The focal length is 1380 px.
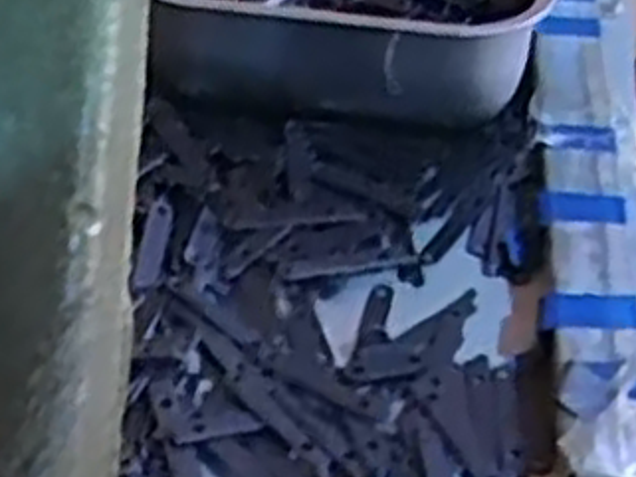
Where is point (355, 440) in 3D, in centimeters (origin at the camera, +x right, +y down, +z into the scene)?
(1.2, 6.4, 44.4)

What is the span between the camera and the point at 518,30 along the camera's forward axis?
1.724 ft

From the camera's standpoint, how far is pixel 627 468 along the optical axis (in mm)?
420

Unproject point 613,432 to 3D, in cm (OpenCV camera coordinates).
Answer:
(9.1, 6.0, 43.1)

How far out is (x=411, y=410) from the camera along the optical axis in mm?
455

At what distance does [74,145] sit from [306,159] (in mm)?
407

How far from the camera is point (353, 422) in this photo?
1.475 ft

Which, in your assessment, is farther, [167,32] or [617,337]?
[167,32]

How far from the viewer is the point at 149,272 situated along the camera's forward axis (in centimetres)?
50.7

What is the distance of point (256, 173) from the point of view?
54.5 cm

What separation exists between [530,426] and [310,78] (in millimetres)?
176

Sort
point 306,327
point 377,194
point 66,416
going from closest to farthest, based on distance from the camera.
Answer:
point 66,416, point 306,327, point 377,194

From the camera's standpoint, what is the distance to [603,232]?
0.50 metres

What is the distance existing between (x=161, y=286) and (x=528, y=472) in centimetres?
14.6

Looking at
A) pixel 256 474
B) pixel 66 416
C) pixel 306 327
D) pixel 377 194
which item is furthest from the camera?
pixel 377 194

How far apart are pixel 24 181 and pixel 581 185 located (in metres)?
0.41

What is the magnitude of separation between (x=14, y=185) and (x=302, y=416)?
0.31m

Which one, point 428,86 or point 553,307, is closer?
point 553,307

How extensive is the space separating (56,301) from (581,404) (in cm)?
31.5

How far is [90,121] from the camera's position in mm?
147

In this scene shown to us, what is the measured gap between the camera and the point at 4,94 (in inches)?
5.81

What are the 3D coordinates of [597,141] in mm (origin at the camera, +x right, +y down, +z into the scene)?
(109, -38, 540)

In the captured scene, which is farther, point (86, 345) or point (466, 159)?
point (466, 159)
